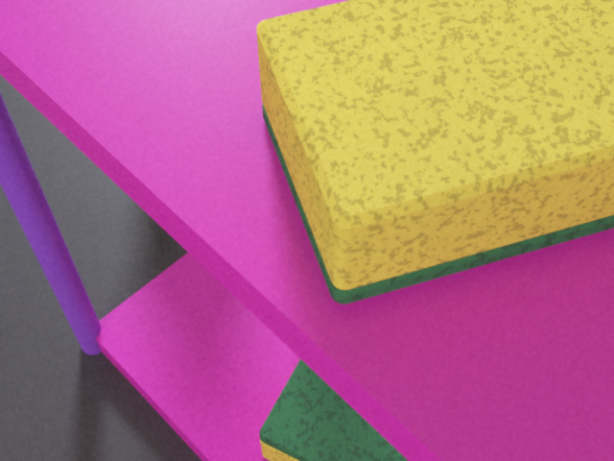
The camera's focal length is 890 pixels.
Query: Work out how far pixel <424, 283> is from the camera's viewpoint. [centimeters]
Result: about 22.0 centimetres
Query: Work out how far pixel <586, 23> is from the camera's viewpoint. [centimeters]
Result: about 21.9 centimetres
Query: Work out how far pixel <56, 372> is from the camera's viewpoint. [centimeters]
Result: about 48.5 centimetres
Query: Work out how far pixel <134, 136> is from the camera's viewpoint. [centimeters]
Result: about 24.7 centimetres
Query: Work out how far pixel <283, 239> is from the camera's viewpoint. [centimeters]
Result: about 22.7 centimetres
